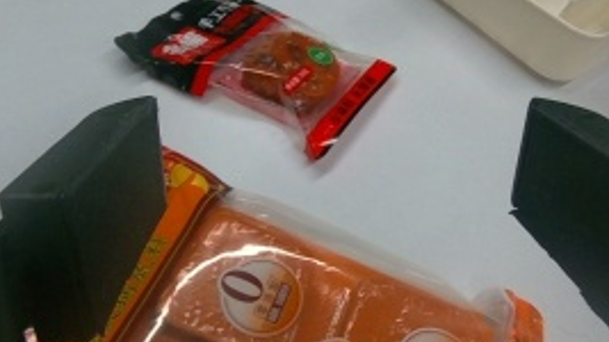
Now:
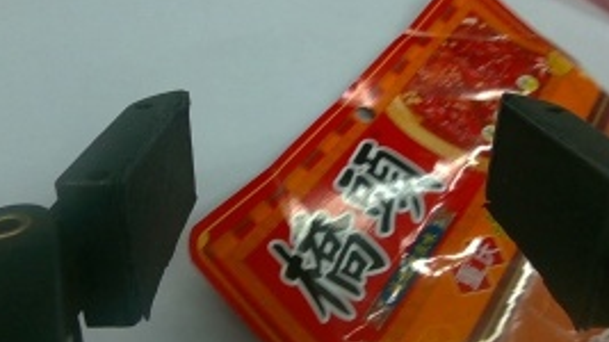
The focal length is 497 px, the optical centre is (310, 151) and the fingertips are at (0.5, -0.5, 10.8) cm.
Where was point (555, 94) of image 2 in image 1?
[167, 207]
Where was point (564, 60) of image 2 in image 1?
[185, 170]
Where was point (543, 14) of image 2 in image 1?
[190, 123]
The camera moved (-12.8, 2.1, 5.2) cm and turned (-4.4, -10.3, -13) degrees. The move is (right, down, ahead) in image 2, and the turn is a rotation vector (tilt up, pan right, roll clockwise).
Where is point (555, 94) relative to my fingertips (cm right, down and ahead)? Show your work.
Same point in image 1: (167, 207)
Lens distortion: small
Without the rotation = (167, 207) rotated by (4.4, 10.3, 13) degrees = (255, 145)
Parallax in x = 255 - 555 = -300 px
Pixels from centre = 255 - 310 = -55 px
Depth = (focal length * move right - pixels from centre * move ahead) / parallax = (497 * (-12.8) - (-55) * 5.2) / (-300) = (-6361.6 - (-286)) / (-300) = -6075.6 / (-300) = 20.3 cm
Right of the camera = (x - centre x) * depth / focal length = (555 - 310) * 20.3 / 497 = 10.0 cm
Down from the camera = (y - centre y) * depth / focal length = (94 - 151) * 20.3 / 497 = -2.3 cm
From the fingertips = (right, down, depth) - fingertips = (10.0, -2.3, 20.3) - (0.5, -0.5, 10.8) = (9.5, -1.8, 9.5) cm
Is that point where the fingertips would close? no
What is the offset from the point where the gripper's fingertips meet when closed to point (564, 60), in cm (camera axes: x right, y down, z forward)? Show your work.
Same point in image 1: (185, 170)
Lens distortion: small
Without the rotation = (185, 170) rotated by (4.4, 10.3, 13) degrees = (279, 114)
Parallax in x = 279 - 564 = -285 px
Pixels from centre = 279 - 310 = -31 px
Depth = (focal length * move right - pixels from centre * move ahead) / parallax = (497 * (-12.8) - (-31) * 5.2) / (-285) = (-6361.6 - (-161.2)) / (-285) = -6200.4 / (-285) = 21.8 cm
Right of the camera = (x - centre x) * depth / focal length = (564 - 310) * 21.8 / 497 = 11.1 cm
Down from the camera = (y - centre y) * depth / focal length = (60 - 151) * 21.8 / 497 = -4.0 cm
From the fingertips = (right, down, depth) - fingertips = (11.1, -4.0, 21.8) - (0.5, -0.5, 10.8) = (10.6, -3.5, 11.0) cm
Is that point where the fingertips would close? no
